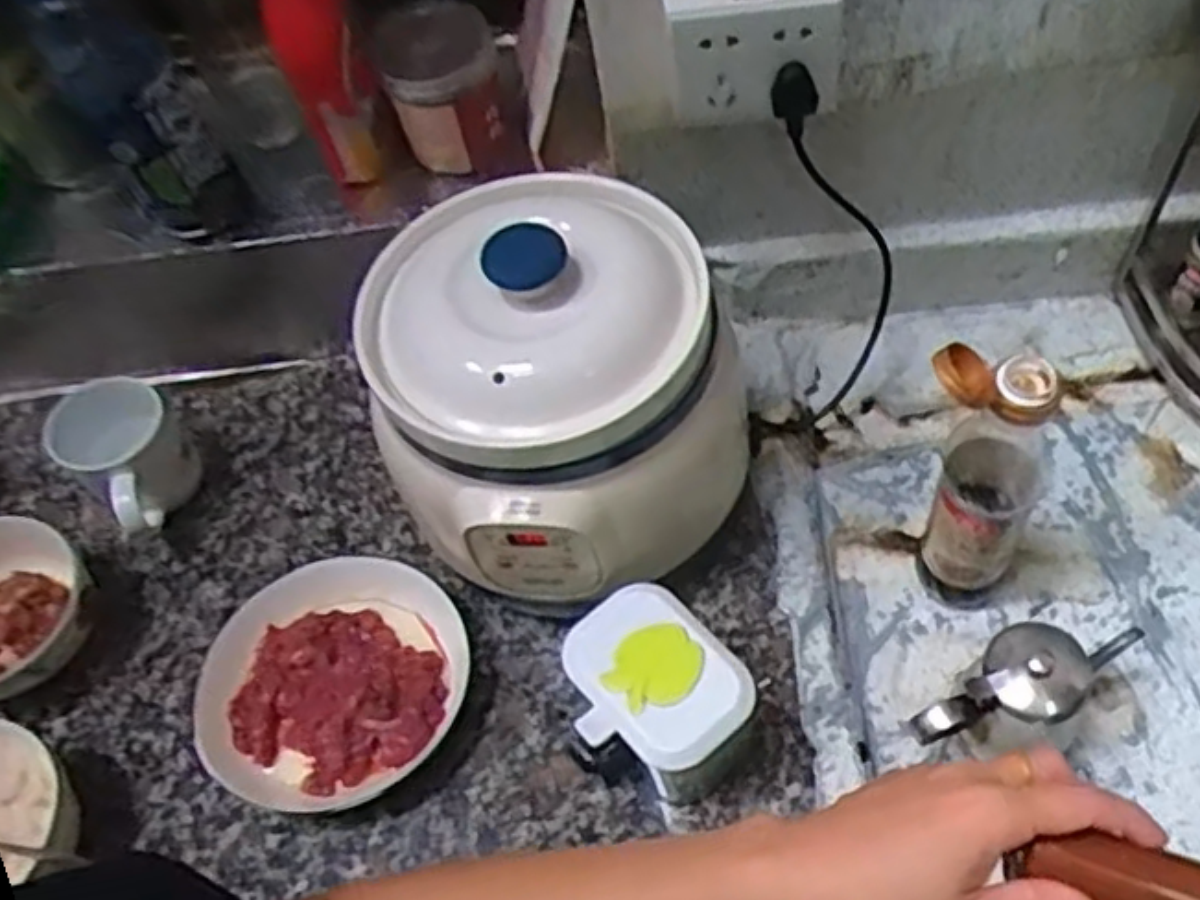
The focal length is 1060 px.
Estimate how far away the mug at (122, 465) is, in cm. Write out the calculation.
Opposite edges: (70, 390), (184, 504)
Real size ~ 11.6 cm
Size in pixels = sqrt((184 - 70)**2 + (504 - 390)**2) = 161 px
Depth = focal length * real size / size in pixels = 1060 * 11.6 / 161 = 76.4 cm
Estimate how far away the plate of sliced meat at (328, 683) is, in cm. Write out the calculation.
Opposite edges: (196, 685), (469, 685)
Real size ~ 18.1 cm
Size in pixels = 469 - 196 = 273 px
Depth = focal length * real size / size in pixels = 1060 * 18.1 / 273 = 70.3 cm
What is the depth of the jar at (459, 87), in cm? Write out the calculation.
Opposite edges: (416, 2), (495, 176)
Real size ~ 13.9 cm
Size in pixels = sqrt((495 - 416)**2 + (176 - 2)**2) = 191 px
Depth = focal length * real size / size in pixels = 1060 * 13.9 / 191 = 77.1 cm
